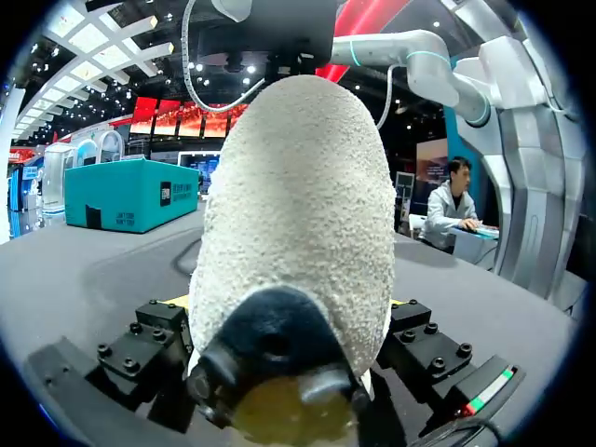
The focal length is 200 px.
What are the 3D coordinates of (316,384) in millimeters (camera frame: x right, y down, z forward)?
(7, 43, 40)

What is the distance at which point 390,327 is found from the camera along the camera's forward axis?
2.53 inches

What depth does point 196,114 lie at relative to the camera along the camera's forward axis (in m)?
4.330

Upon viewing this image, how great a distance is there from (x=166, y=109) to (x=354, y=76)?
490.1 cm

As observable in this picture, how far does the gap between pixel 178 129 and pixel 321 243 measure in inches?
227.76

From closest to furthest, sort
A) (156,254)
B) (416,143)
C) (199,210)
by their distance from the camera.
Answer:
(156,254) → (199,210) → (416,143)

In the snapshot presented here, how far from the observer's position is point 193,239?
1.026 feet

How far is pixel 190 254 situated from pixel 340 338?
0.247 m

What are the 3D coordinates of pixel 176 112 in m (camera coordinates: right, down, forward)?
(-3.149, -3.028, 4.092)

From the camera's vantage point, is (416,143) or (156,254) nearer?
(156,254)

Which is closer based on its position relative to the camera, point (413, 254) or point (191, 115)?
point (413, 254)

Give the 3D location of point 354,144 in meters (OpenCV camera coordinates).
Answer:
(0.021, -0.026, 0.061)

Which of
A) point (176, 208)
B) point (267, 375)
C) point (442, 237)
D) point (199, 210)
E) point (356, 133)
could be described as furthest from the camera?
point (442, 237)

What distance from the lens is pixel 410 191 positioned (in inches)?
83.69

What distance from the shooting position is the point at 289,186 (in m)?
0.056

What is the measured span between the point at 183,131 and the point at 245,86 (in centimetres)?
204.9

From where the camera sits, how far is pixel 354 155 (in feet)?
0.197

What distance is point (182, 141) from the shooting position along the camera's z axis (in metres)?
4.389

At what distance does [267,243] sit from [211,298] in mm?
23

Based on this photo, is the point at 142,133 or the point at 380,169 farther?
the point at 142,133

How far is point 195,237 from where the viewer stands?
0.323 metres

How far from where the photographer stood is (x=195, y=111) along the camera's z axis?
4299 mm

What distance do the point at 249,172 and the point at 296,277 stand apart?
0.033m
